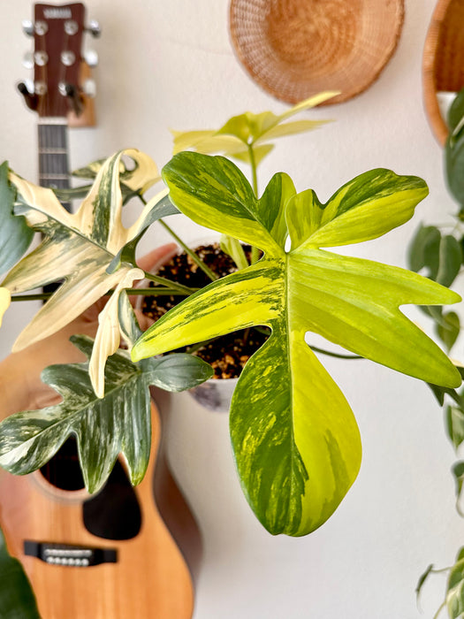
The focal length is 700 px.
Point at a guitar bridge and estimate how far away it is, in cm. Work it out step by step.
Location: (70, 554)
Endpoints: (24, 550), (117, 559)
Size in the image = sqrt((117 - 24)**2 + (559 - 550)**2) = 93 px
True size ~ 16.0 cm
Distance from the camera = focal length * true size / size in the image = 700 * 16.0 / 93 = 120.4 cm
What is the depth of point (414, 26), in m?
1.315
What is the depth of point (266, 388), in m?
0.600
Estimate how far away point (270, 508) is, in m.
0.573
